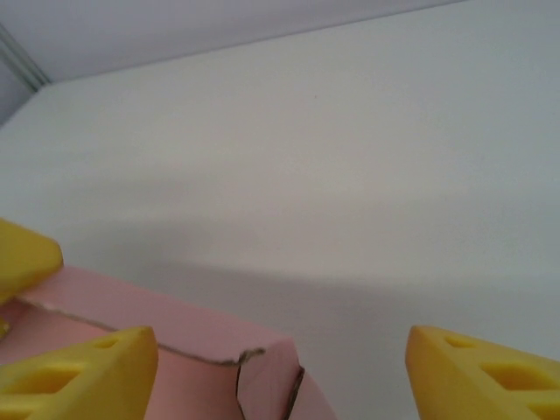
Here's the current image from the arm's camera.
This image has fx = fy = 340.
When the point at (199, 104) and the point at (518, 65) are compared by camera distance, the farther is the point at (199, 104).
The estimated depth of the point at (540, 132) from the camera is twenty-eight centimetres.
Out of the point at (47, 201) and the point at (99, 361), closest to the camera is the point at (99, 361).
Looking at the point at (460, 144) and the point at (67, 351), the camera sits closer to the point at (67, 351).
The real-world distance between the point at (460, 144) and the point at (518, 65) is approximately thirteen centimetres.
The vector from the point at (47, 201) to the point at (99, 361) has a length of forty-four centimetres.
